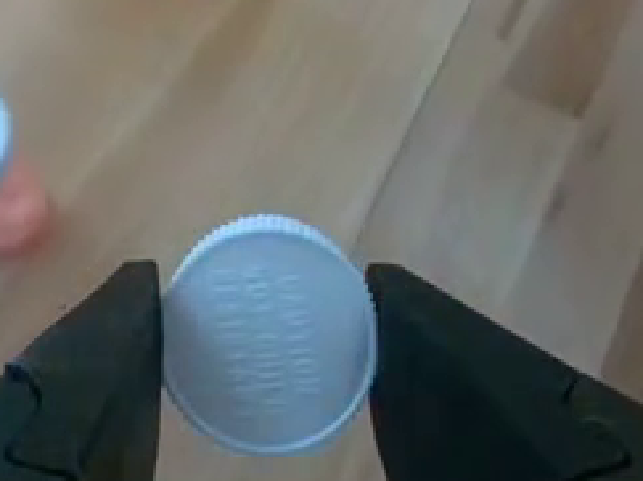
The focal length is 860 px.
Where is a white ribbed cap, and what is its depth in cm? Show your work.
Position in the image: (268, 334)
Opposite edges: (269, 215), (269, 455)
Size in pixels = 455 - 215 = 240 px
True size ≈ 2.7 cm
Depth = focal length · true size / size in pixels = 860 · 2.7 / 240 = 9.7 cm
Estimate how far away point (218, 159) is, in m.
0.22
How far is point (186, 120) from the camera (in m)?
0.23
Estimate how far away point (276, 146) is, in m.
0.22
